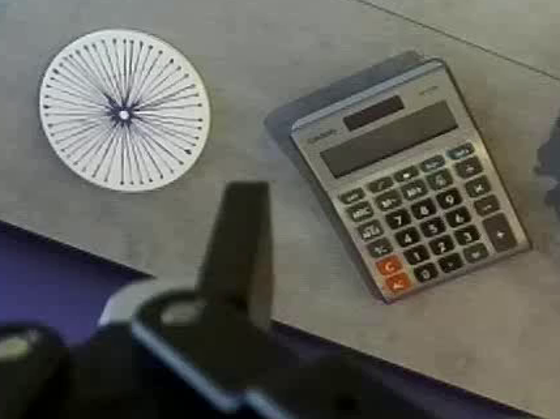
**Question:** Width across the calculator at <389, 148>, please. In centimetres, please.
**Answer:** about 10 cm

